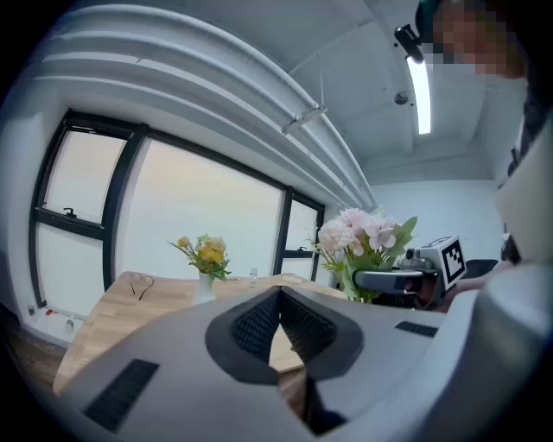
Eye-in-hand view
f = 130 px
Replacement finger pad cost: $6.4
Question: Note to self: check how much farther the surface at <362, 116> is from the camera than the surface at <264, 140>. I need it in feet. Format: JSON
Answer: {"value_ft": 1.7}

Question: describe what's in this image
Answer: A fisheye view over a gripper shows a wooden table by dark-framed windows, with yellow flowers in a white vase, a bunch of pale pink flowers, and a person partly visible on the right.

Question: What's the camera's distance to the surface at <330, 184> (feet)? Format: JSON
Answer: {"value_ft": 6.0}

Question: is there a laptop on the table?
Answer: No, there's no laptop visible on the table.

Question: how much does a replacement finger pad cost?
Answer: A replacement finger pad costs $6.4.

Question: Can you tell how far the vase seen at <206, 286> is from the camera (feet)? Format: JSON
Answer: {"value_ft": 1.3}

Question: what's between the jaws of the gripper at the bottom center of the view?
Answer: nothing, they look empty

Question: What's the depth to the surface at <390, 162> (feet)? Format: JSON
Answer: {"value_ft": 7.3}

